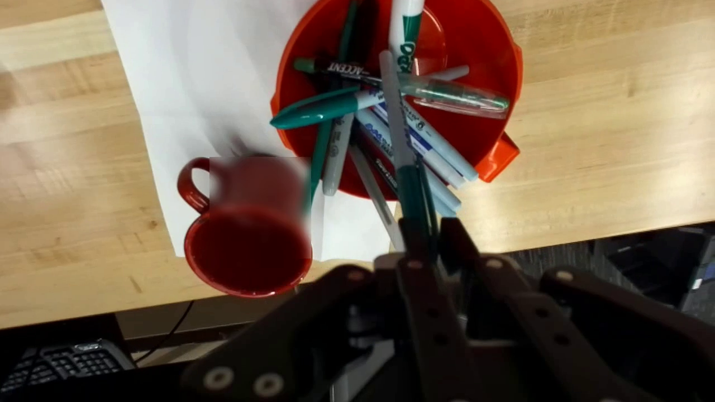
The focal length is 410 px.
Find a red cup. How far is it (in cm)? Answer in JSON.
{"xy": [247, 243], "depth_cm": 34.7}
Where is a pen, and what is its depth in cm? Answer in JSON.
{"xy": [358, 158], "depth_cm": 26.8}
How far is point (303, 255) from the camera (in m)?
0.306
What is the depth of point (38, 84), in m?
0.297
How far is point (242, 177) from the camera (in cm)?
31.2
